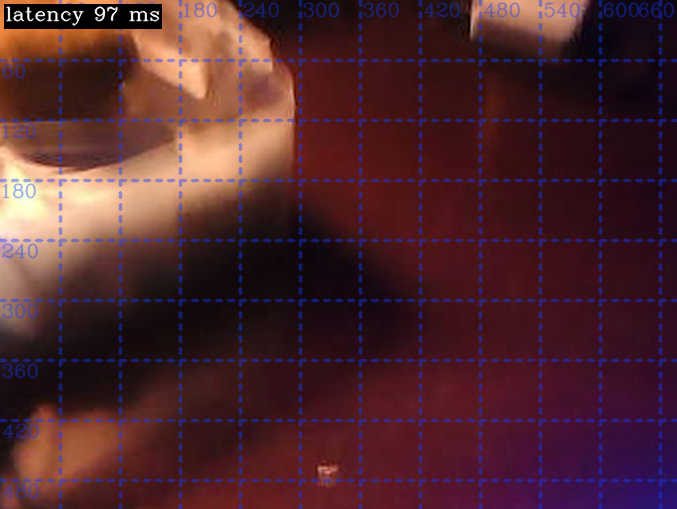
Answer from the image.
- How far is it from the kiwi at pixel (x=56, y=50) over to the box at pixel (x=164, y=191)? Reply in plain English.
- In the real scene, the kiwi at pixel (x=56, y=50) and the box at pixel (x=164, y=191) are separated by 7.7 cm, point to point.
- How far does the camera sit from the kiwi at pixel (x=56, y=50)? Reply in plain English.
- In this image, the depth of the kiwi at pixel (x=56, y=50) is roughly 39.5 cm.
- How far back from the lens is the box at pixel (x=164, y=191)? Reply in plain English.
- The image puts the box at pixel (x=164, y=191) at a depth of 39.2 cm.
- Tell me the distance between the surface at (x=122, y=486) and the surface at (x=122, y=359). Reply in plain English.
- The straight-line distance between the surface at (x=122, y=486) and the surface at (x=122, y=359) is 6.3 cm.
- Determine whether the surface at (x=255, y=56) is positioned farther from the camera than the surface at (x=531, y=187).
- No.
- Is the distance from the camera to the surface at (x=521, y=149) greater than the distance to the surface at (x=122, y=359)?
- Yes.
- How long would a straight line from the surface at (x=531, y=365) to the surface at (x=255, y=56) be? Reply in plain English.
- The 3D distance between the surface at (x=531, y=365) and the surface at (x=255, y=56) comes to 19.4 cm.
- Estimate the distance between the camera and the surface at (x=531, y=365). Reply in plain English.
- The surface at (x=531, y=365) sits 42.2 cm from the camera.
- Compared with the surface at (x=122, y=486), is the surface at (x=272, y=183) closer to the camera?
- No.
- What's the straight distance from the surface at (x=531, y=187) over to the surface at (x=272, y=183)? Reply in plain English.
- The distance of the surface at (x=531, y=187) from the surface at (x=272, y=183) is about 16.6 cm.
